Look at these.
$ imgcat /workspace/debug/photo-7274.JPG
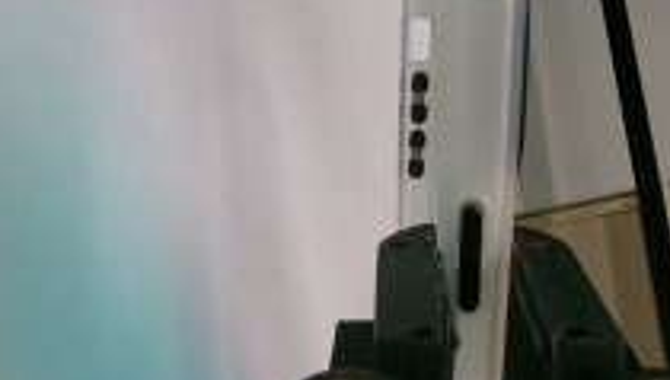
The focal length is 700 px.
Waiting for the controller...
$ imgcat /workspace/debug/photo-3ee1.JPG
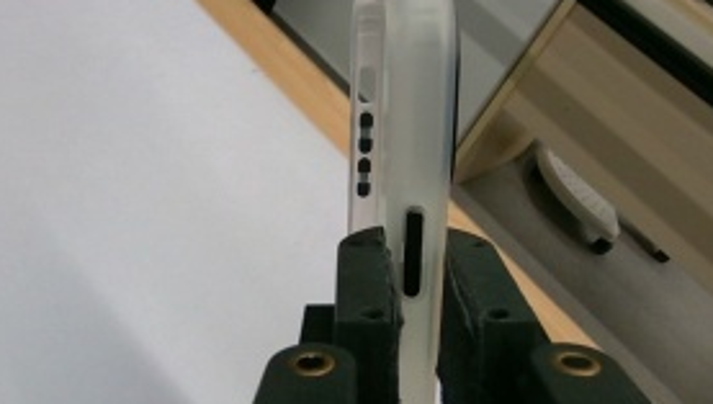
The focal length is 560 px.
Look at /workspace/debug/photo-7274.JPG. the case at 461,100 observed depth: 8.5 cm.
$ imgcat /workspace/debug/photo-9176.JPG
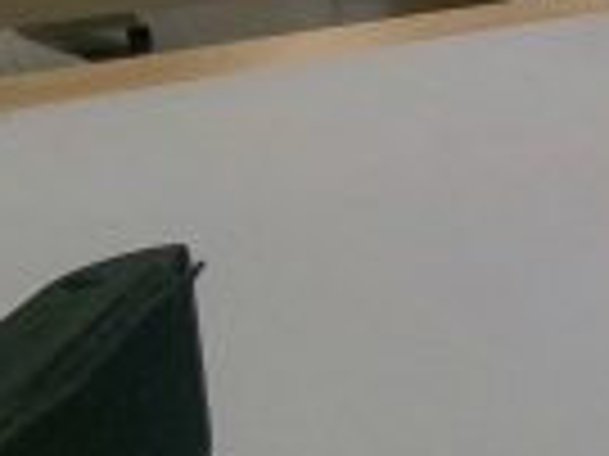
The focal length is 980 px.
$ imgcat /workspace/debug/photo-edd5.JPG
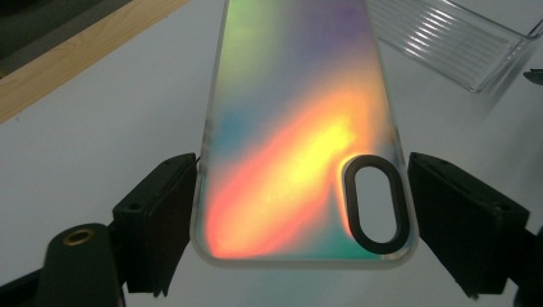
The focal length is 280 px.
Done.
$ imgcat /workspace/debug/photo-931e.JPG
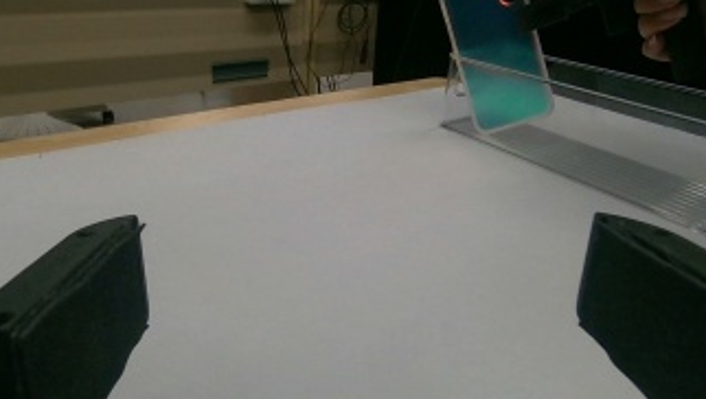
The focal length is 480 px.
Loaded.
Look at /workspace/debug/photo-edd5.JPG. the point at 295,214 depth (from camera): 8.3 cm.
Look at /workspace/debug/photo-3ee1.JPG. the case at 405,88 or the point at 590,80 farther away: The point at 590,80.
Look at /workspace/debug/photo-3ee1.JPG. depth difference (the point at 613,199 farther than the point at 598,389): 125.4 cm.
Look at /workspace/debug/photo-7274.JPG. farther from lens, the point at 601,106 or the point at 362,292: The point at 601,106.
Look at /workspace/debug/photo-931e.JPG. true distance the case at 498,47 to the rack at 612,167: 14.8 cm.
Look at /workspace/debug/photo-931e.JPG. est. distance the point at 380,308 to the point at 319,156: 19.0 cm.
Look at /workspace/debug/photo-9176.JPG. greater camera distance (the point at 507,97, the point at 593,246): The point at 507,97.
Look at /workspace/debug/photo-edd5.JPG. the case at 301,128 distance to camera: 9.4 cm.
